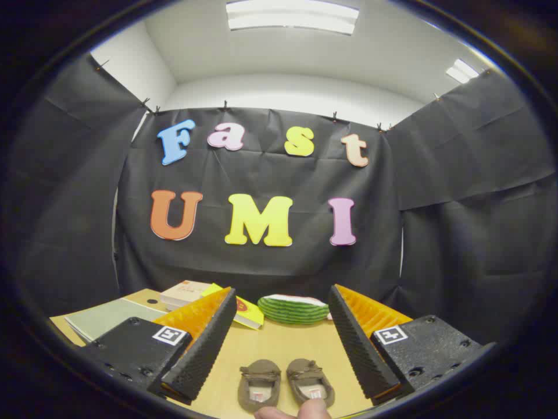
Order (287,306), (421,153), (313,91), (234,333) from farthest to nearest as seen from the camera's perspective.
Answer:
(313,91) > (421,153) > (287,306) > (234,333)

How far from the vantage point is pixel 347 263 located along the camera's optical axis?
1.029 m

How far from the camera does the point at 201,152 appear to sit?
1.101 meters

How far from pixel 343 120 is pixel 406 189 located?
748mm

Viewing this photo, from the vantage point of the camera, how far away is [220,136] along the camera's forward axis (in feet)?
3.710

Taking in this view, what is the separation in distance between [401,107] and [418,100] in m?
0.514

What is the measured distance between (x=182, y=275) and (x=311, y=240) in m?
0.766

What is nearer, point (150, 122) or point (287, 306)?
point (287, 306)

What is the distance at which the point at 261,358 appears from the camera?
0.356m

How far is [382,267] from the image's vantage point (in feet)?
3.350

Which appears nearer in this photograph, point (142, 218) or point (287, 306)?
point (287, 306)

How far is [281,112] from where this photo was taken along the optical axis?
1214mm

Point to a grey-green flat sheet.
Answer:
(108, 317)

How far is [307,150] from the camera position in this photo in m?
1.166

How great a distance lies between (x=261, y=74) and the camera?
5.193 feet

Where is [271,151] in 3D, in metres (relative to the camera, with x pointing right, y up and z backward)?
(-0.046, 0.413, -1.138)

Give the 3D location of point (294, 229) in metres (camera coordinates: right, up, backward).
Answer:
(0.087, -0.126, -1.037)

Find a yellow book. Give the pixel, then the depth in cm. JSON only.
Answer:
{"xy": [247, 313], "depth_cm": 59.7}

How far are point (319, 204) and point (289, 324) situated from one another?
748 millimetres

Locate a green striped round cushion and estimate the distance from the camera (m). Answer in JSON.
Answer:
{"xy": [293, 309], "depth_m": 0.617}

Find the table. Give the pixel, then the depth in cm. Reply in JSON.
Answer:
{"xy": [276, 350], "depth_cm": 40.8}
